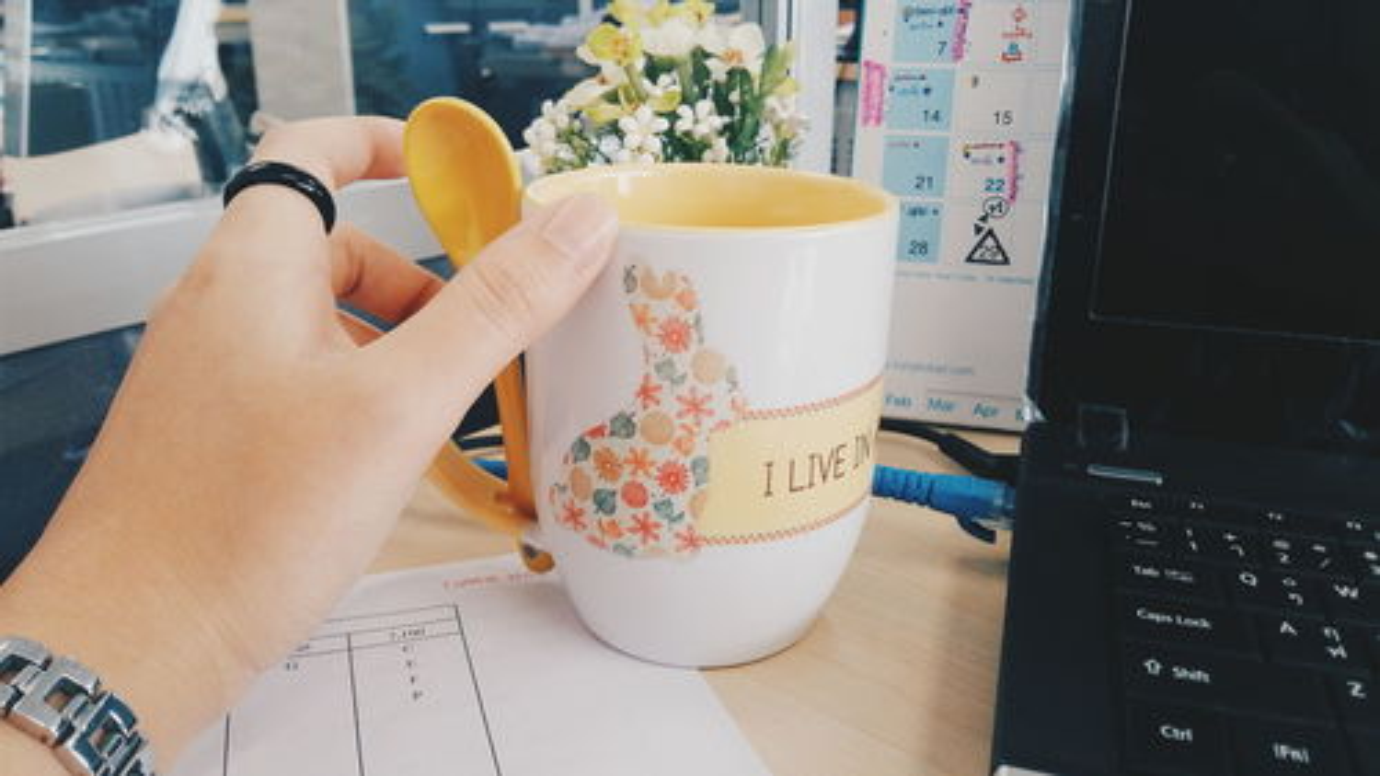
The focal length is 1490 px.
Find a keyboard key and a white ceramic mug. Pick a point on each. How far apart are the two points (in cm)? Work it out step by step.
Keyboard key: at (1221, 683), depth: about 29.5 cm
White ceramic mug: at (713, 404), depth: about 29.9 cm
Offset across the image: about 11.4 cm
Depth offset = 29.9 - 29.5 = 0.4 cm
Total distance = sqrt(offset across the image^2 + depth offset^2) = sqrt(11.4^2 + 0.4^2) = 11.4 cm
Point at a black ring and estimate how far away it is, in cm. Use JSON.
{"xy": [288, 180], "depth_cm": 33.4}
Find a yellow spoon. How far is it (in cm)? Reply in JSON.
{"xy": [465, 225], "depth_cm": 33.1}
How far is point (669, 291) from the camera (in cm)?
29.4
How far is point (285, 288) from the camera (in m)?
0.31
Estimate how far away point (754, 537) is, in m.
0.31
